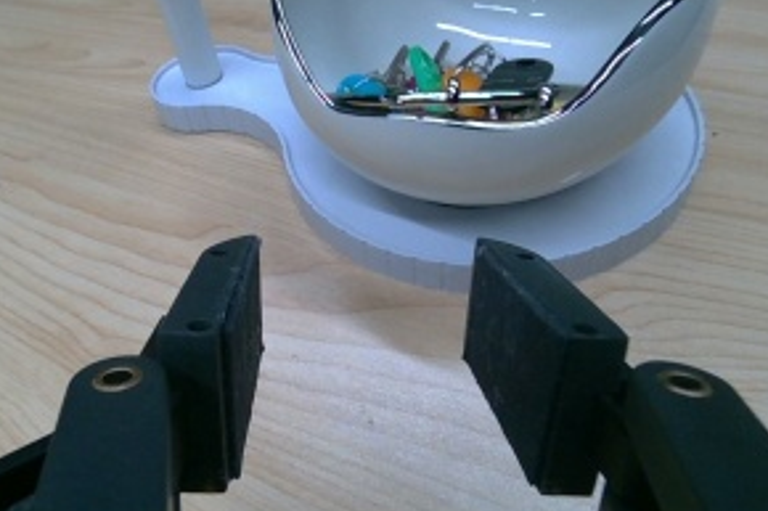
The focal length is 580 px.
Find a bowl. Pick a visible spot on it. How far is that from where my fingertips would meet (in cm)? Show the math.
Where the fingertips would meet: pixel (365, 298), depth ≈ 11.2 cm
Bowl: pixel (485, 64), depth ≈ 22.5 cm
Ahead = object depth − fingertip depth = 22.5 − 11.2 = 11.3 cm
Right of the fingertips ≈ 5.6 cm
Down from the fingertips ≈ -8.5 cm
Total distance = √(ahead² + right² + down²) = √(11.3² + 5.6² + (-8.5)²) = 15.2 cm
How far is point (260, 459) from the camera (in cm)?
17.8
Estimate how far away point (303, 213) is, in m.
0.239
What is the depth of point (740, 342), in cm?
17.5
